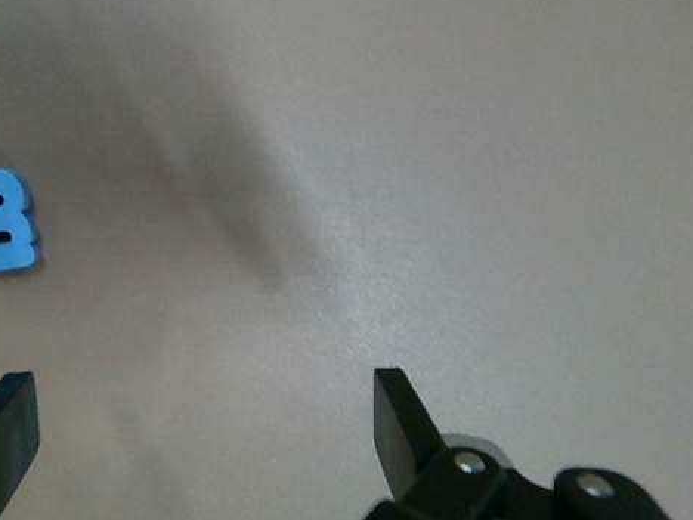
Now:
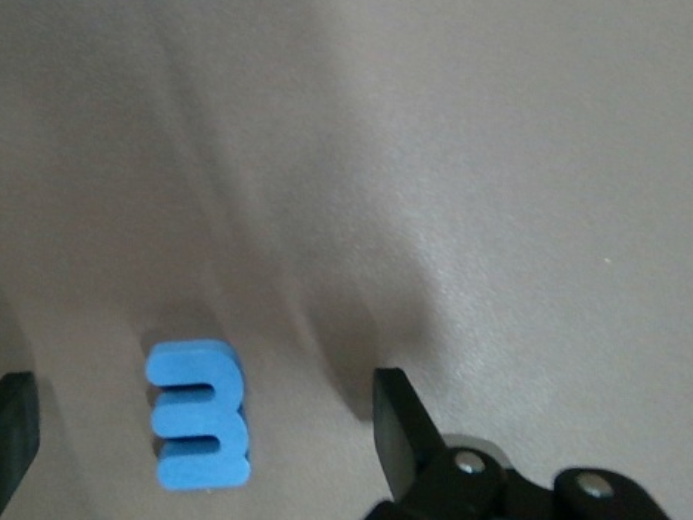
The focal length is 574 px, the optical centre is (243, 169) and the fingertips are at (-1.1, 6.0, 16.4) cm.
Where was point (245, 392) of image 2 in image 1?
[30, 200]
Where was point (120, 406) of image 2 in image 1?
out of view
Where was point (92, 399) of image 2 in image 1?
out of view
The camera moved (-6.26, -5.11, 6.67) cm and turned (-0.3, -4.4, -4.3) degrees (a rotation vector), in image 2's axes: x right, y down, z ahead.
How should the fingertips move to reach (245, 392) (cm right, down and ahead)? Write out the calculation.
Match in image 1: (30, 200)
Lens distortion: small
Without the rotation = (30, 200) rotated by (0.3, 4.4, 4.3) degrees = (77, 182)
Shift in y = 182 − 392 = -210 px
Pixels from centre = 182 − 169 = 13 px
Depth = (focal length × move down − pixels from centre × move ahead) / shift = (574 × (-5.11) − 13 × 6.67) / (-210) = (-2933.14 − 86.71) / (-210) = -3019.85 / (-210) = 14.4 cm
Right of the camera = (x − centre x) × depth / focal length = (245 − 243) × 14.4 / 574 = 0.1 cm
Down from the camera = (y − centre y) × depth / focal length = (392 − 169) × 14.4 / 574 = 5.6 cm
Offset = (right, down, depth) − fingertips = (0.1, 5.6, 14.4) − (-1.1, 6.0, 16.4) = (1.2, -0.4, -2.0) cm
Would closing now pinch that exact spot? yes
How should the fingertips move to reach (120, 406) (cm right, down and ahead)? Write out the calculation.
Match in image 1: out of view, so can't triangulate
Depth by eye ≈ 14.9 cm
Right of the camera = (x − centre x) × depth / focal length = (120 − 243) × 14.9 / 574 = -3.2 cm
Down from the camera = (y − centre y) × depth / focal length = (406 − 169) × 14.9 / 574 = 6.2 cm
Offset = (right, down, depth) − fingertips = (-3.2, 6.2, 14.9) − (-1.1, 6.0, 16.4) = (-2.1, 0.2, -1.5) cm
Would closing now pinch that exact spot? maybe
